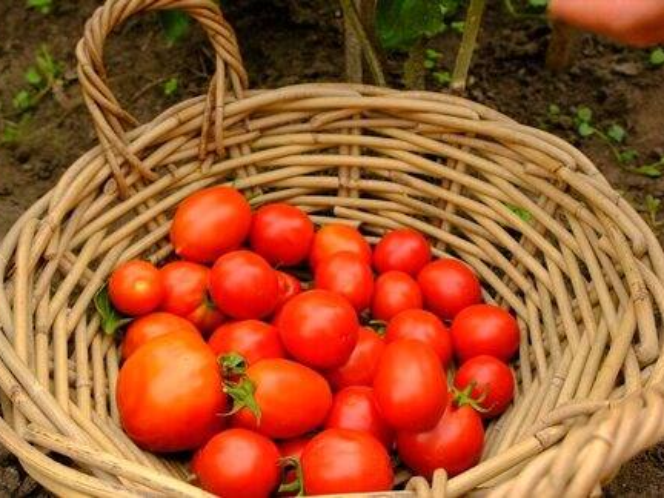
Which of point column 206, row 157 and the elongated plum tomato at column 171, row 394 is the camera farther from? Point column 206, row 157.
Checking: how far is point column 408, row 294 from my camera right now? Around 93.9 cm.
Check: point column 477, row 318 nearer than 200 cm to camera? Yes.
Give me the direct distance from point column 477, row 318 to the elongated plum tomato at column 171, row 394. Around 21.4 cm.
